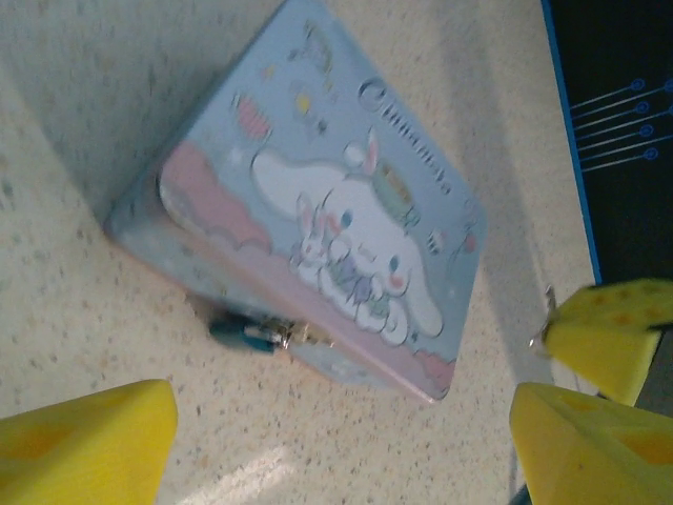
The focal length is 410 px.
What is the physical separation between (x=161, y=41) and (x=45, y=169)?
3.59 inches

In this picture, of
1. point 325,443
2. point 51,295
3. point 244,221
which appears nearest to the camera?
point 244,221

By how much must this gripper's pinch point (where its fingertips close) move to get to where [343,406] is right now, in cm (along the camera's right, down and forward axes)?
(0.3, 6.4, 16.6)

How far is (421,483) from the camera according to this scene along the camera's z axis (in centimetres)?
29.9

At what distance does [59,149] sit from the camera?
0.173 meters

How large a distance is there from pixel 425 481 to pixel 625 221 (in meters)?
0.590

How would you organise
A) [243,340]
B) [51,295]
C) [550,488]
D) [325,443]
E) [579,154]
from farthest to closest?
[579,154] → [325,443] → [243,340] → [51,295] → [550,488]

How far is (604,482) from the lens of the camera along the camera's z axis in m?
0.062

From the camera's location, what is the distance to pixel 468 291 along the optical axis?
0.774 feet

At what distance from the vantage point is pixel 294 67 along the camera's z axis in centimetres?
16.9

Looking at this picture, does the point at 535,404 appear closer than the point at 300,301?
Yes

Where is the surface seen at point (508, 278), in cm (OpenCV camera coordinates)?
(18.6, 2.8, 44.1)

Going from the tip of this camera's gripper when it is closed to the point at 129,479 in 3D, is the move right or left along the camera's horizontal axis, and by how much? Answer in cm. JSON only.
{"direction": "left", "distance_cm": 4.0}

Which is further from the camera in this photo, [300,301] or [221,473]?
[221,473]

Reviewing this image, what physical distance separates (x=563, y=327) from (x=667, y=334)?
1.39 inches

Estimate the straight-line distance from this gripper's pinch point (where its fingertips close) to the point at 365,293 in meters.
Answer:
0.089

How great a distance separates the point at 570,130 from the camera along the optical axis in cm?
69.1

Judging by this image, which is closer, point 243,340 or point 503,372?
point 243,340

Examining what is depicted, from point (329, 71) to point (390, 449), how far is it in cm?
24.3

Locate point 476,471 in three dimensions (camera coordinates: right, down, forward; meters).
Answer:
(0.121, 0.189, 0.349)

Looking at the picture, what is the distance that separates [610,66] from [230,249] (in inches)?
30.55

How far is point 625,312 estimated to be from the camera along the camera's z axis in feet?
0.569

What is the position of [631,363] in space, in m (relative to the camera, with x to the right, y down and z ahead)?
(0.117, 0.044, 0.160)

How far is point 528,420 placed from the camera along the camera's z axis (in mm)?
86

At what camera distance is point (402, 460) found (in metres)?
0.289

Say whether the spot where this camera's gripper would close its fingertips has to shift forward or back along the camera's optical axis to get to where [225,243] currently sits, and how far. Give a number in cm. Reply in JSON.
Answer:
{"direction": "forward", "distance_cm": 4.5}

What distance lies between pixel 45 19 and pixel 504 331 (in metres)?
0.424
